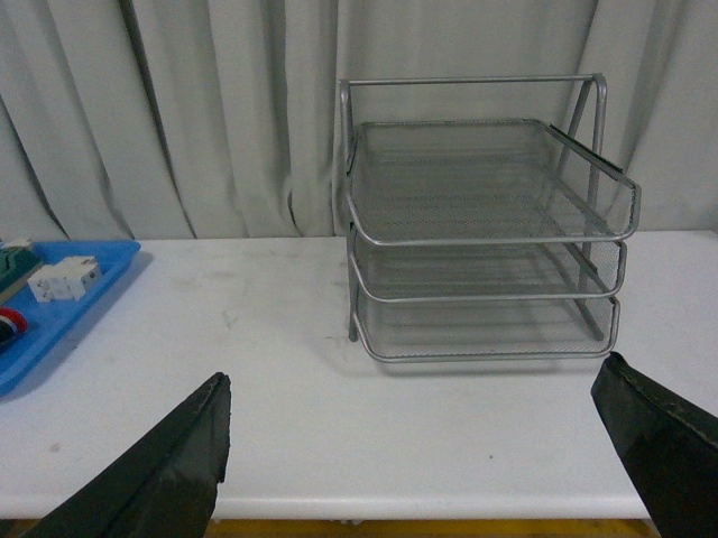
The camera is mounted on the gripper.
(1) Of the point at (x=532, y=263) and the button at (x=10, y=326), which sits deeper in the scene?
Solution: The point at (x=532, y=263) sits farther back.
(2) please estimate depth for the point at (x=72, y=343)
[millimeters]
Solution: 537 millimeters or so.
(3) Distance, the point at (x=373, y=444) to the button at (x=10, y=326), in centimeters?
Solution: 44.5 centimeters
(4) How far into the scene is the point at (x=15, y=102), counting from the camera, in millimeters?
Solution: I'd estimate 621 millimeters.
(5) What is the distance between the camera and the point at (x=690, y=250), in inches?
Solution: Around 26.5 inches.
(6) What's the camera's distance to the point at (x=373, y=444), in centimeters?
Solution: Somewhere near 40.0 centimeters.
